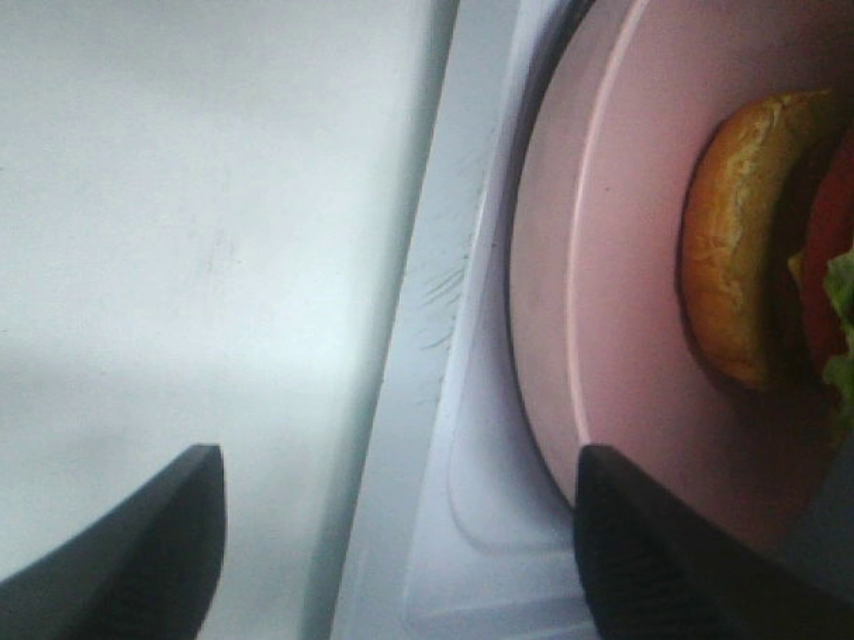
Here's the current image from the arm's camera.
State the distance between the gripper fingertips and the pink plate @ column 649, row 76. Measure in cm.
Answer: Around 17.3cm to the pink plate @ column 649, row 76.
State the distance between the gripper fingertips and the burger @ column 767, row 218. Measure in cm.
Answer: Around 17.8cm to the burger @ column 767, row 218.
